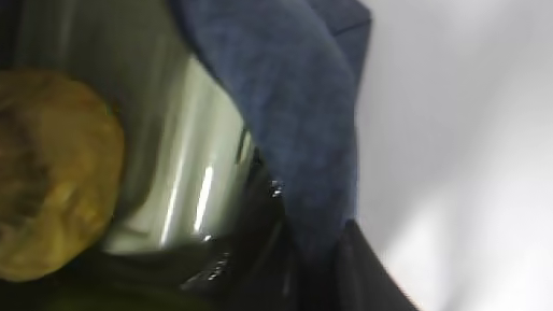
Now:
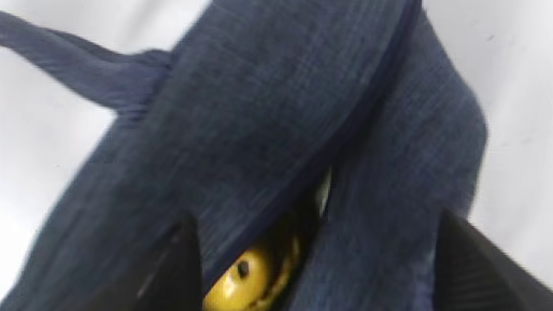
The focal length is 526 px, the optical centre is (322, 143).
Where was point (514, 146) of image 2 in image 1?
out of view
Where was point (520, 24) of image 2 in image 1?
out of view
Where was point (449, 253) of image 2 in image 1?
on the gripper
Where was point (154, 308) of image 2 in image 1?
on the gripper
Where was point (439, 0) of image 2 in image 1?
out of view
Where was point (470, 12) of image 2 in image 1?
out of view
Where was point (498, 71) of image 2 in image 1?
out of view
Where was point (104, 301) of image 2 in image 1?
on the gripper
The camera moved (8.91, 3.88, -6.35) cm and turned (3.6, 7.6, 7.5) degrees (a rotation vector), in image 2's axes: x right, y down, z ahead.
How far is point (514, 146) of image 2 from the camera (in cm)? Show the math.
Match in image 1: out of view, so can't triangulate
Depth by eye ~ 32.0 cm
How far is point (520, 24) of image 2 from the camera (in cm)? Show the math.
Match in image 1: out of view, so can't triangulate
Depth by eye ~ 31.8 cm
